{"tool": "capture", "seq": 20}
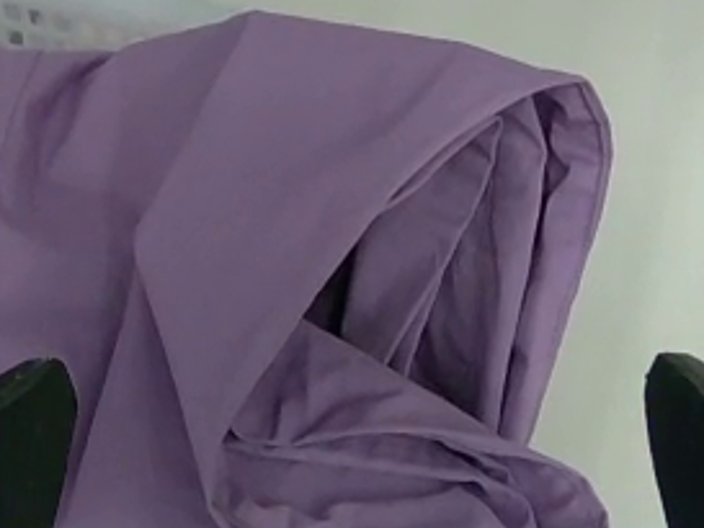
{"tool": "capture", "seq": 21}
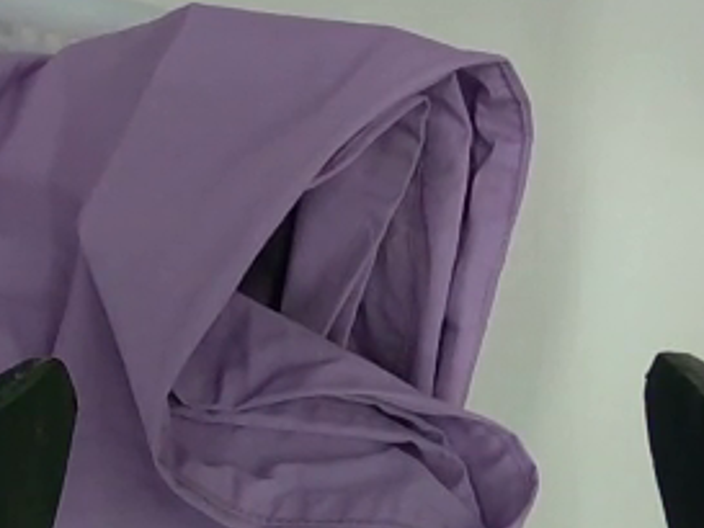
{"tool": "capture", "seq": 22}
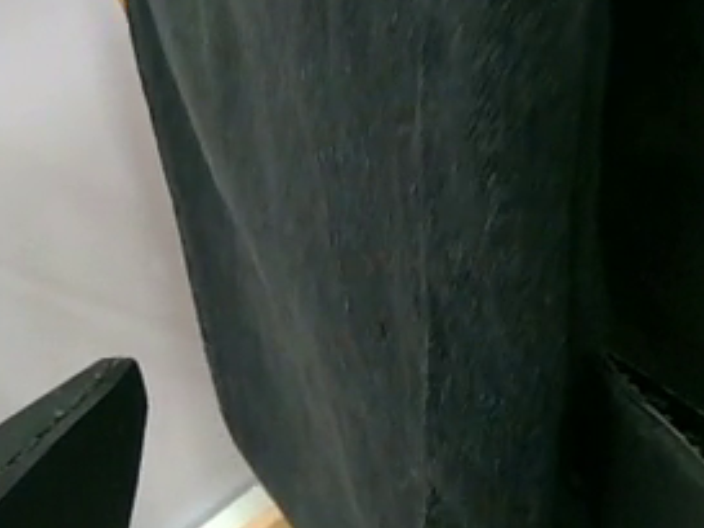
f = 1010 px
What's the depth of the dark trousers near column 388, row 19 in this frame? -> I'd estimate 12.3cm.
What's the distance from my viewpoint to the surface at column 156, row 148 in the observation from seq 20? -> Roughly 32.0cm from the viewpoint.
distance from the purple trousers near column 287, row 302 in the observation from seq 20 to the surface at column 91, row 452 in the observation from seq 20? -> Roughly 7.4cm.
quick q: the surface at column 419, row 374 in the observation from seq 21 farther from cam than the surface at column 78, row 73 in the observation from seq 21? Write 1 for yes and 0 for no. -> 0
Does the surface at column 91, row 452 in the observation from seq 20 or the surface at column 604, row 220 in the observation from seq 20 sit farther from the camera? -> The surface at column 604, row 220 in the observation from seq 20, by depth.
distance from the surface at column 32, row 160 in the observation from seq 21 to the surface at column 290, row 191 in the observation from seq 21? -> 12.0cm or so.
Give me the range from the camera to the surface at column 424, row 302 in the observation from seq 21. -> That's 30.5cm.
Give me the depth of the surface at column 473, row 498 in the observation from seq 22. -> It's roughly 12.1cm from the lens.
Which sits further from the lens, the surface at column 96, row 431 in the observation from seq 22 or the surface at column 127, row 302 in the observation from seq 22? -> The surface at column 127, row 302 in the observation from seq 22 is the farther one.
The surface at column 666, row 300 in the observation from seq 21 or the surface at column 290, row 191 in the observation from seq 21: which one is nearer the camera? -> The surface at column 290, row 191 in the observation from seq 21 sits closer.
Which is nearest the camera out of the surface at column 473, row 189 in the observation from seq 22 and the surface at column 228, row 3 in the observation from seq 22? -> The surface at column 473, row 189 in the observation from seq 22 is nearer the lens.
